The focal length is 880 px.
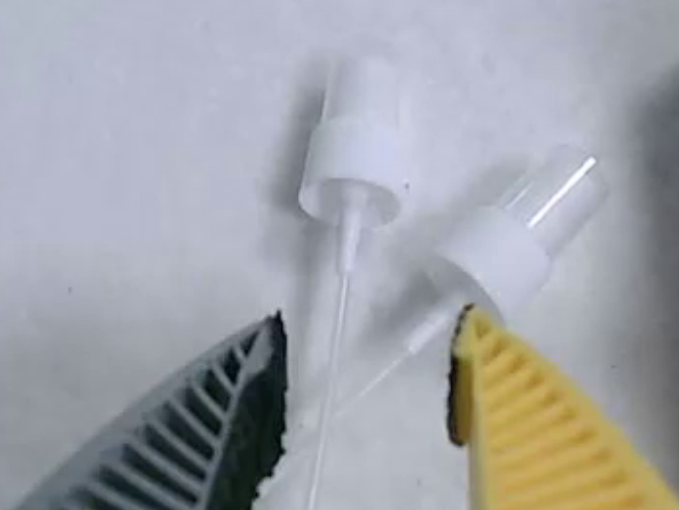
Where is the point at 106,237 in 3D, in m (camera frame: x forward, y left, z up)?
(0.224, 0.059, 0.004)

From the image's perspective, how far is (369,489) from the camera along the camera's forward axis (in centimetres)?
20.4

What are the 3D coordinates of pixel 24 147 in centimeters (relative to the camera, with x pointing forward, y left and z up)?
(23.6, 8.4, 2.9)

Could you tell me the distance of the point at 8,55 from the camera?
0.248 meters

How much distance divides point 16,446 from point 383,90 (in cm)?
12.1

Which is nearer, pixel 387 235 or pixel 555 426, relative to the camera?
pixel 555 426

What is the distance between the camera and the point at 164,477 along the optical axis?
101 millimetres

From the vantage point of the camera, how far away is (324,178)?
20.4cm

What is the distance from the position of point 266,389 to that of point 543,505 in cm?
4.4

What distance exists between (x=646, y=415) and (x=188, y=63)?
148 mm

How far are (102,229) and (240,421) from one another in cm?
12.4

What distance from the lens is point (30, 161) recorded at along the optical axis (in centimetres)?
23.4

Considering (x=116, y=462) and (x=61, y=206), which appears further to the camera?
(x=61, y=206)

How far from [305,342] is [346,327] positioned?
0.010 m

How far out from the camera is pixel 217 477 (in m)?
0.102

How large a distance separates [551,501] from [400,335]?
11.7 centimetres

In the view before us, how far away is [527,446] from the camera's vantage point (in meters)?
0.105

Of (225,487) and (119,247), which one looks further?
(119,247)

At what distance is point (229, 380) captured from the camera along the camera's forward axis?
123 millimetres

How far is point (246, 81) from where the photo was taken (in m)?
0.236

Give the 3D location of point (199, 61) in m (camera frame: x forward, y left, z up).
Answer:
(0.240, 0.038, 0.053)
